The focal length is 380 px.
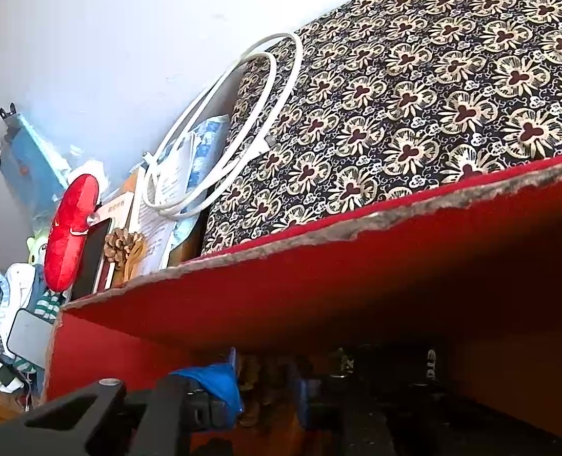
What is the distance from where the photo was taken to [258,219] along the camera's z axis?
1.063 feet

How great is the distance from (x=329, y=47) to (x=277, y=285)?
0.332 m

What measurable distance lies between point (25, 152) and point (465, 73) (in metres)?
0.723

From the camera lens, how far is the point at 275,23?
0.446 meters

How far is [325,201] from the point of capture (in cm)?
28.2

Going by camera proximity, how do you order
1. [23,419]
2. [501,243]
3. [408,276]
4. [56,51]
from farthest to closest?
[56,51], [408,276], [501,243], [23,419]

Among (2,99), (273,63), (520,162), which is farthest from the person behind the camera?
(2,99)

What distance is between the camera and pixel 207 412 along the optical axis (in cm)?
9.2

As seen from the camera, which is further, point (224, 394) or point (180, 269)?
point (180, 269)

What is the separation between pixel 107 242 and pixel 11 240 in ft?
3.114

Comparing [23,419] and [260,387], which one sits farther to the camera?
[260,387]

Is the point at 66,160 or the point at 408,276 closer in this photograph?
the point at 408,276

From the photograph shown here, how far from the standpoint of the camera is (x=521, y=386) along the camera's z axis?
5.35 inches

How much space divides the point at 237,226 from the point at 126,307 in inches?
6.92

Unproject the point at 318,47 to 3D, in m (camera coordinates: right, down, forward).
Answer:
(0.042, -0.201, 0.390)

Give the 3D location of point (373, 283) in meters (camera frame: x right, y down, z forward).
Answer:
(0.028, 0.016, 0.114)

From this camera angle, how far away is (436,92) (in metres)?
0.255

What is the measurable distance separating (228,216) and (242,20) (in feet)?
0.903

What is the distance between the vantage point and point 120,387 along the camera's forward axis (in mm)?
80

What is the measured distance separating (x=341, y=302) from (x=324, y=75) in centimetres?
28.5

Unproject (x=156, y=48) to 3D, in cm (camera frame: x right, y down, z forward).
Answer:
(-17.5, -26.3, 48.9)

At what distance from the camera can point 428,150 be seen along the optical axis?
0.240m

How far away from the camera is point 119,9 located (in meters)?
0.427
